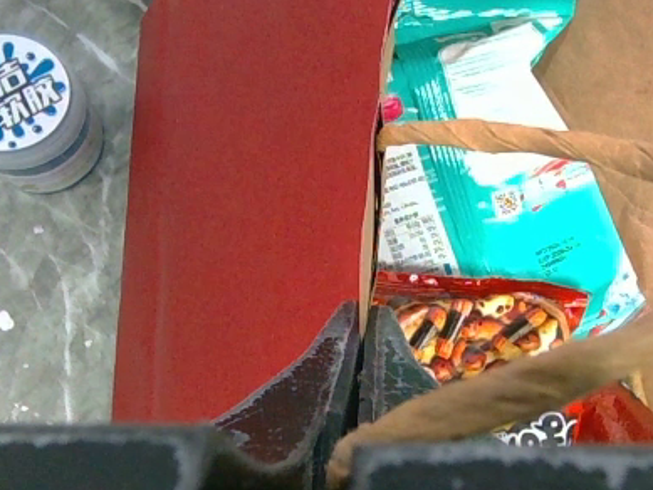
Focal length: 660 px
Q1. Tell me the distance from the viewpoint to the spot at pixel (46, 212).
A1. approx. 38.7cm

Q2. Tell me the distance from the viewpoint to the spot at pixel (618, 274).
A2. approx. 26.5cm

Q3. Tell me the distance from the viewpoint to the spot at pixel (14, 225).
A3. approx. 38.4cm

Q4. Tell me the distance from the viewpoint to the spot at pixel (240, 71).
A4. approx. 22.1cm

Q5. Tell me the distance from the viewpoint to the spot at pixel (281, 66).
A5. approx. 19.0cm

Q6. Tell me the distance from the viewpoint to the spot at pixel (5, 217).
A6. approx. 38.4cm

